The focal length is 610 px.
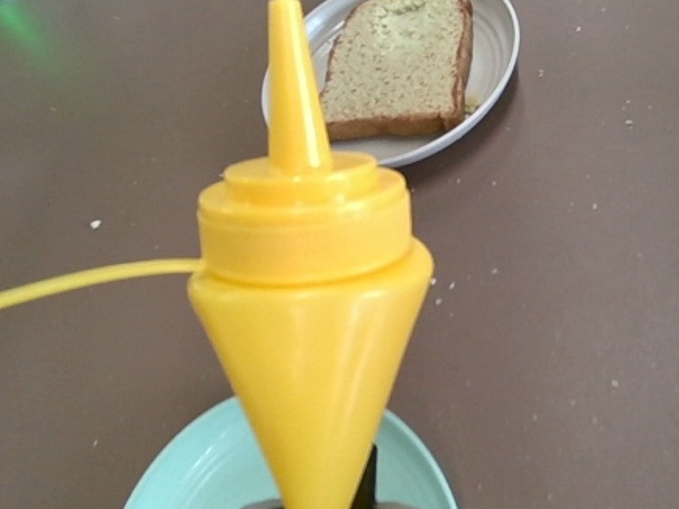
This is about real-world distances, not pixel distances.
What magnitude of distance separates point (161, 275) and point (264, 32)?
253mm

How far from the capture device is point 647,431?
0.280 metres

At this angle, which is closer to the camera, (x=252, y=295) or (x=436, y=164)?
(x=252, y=295)

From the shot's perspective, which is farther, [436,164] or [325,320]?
[436,164]

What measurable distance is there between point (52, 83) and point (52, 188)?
0.515ft

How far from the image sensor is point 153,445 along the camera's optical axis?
1.264 ft

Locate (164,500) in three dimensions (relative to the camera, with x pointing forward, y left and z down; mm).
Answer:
(346, 98, 139)

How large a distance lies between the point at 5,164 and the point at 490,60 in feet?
1.550

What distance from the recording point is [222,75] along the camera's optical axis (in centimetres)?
55.3

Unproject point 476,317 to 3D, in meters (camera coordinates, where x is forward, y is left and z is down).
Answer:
(0.344, -0.079, 0.037)

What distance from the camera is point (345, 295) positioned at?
0.336 feet

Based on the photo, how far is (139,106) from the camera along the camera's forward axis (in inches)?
22.64

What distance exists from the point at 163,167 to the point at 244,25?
0.166 metres

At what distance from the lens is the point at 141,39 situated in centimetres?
63.5

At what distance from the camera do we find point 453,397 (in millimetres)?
326

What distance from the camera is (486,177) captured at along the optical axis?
1.279 ft

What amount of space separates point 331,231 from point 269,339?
21mm

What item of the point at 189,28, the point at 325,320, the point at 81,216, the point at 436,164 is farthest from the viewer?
the point at 189,28

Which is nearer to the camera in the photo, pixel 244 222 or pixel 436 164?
pixel 244 222

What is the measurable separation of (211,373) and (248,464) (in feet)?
0.235

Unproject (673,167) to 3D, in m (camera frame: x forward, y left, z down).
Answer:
(0.342, -0.197, -0.051)

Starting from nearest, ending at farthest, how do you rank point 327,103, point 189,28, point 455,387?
point 455,387
point 327,103
point 189,28

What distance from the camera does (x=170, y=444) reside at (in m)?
0.349
